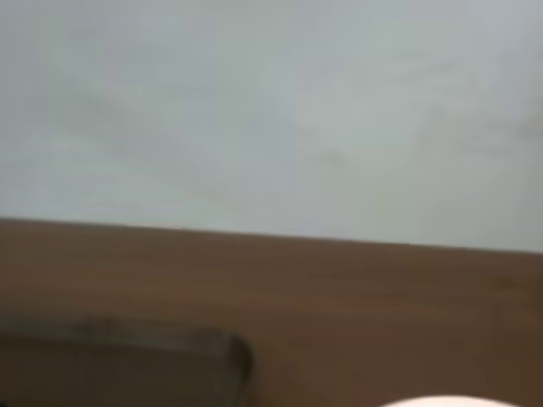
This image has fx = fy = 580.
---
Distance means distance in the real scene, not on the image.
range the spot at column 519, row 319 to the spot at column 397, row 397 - 0.156 m.
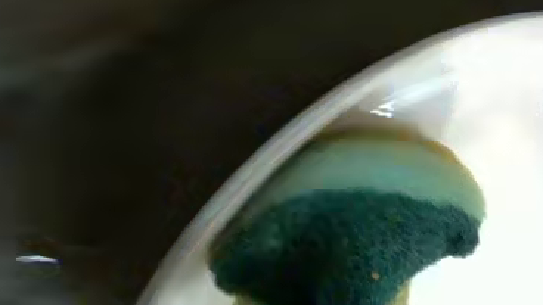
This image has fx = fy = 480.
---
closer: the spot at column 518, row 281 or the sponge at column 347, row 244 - The sponge at column 347, row 244.
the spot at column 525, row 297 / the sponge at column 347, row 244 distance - 0.078 m.
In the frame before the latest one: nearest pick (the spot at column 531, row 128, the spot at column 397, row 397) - The spot at column 397, row 397.
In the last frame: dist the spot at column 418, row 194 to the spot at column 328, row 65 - 0.032 m.
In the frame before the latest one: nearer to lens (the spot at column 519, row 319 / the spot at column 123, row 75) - The spot at column 519, row 319.
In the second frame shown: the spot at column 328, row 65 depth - 0.099 m.
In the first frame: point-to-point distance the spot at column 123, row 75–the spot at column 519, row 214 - 0.444 m.
